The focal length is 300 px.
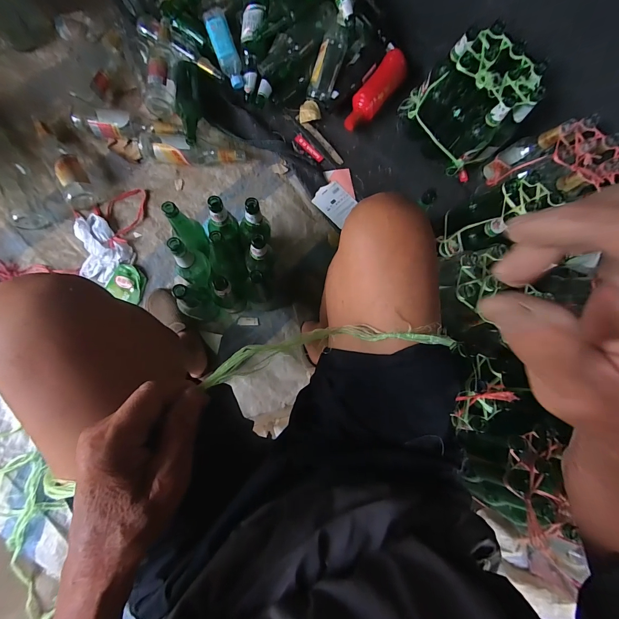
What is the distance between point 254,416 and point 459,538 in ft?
1.770

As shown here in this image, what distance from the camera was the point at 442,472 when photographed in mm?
375

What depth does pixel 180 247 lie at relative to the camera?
564 mm

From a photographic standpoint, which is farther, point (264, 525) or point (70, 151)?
point (70, 151)

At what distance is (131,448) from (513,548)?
0.971 meters

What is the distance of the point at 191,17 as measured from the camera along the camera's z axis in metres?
0.901

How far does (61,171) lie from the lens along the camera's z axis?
773mm

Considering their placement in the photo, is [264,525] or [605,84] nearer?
[264,525]

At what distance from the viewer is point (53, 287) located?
273 millimetres

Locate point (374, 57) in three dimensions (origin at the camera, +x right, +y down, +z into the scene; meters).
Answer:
(0.205, -0.788, 0.950)

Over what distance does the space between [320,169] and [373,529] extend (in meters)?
0.888

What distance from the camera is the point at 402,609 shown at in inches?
8.86

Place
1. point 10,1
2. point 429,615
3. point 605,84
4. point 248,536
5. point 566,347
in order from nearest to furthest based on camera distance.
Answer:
point 566,347 → point 429,615 → point 248,536 → point 605,84 → point 10,1

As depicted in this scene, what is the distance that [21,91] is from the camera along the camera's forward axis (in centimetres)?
86.4

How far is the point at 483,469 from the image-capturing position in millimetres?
641

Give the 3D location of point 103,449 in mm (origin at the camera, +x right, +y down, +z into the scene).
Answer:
(-130, 88, 191)

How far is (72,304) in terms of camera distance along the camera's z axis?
0.899ft

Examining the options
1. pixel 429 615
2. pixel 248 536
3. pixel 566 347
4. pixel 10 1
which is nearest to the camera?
pixel 566 347

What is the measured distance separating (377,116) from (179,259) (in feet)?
2.571

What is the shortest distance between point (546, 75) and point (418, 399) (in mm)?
987

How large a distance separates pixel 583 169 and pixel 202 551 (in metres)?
1.056

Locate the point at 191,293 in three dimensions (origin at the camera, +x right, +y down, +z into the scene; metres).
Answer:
(-0.221, -0.030, 0.567)

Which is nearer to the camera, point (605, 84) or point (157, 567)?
point (157, 567)
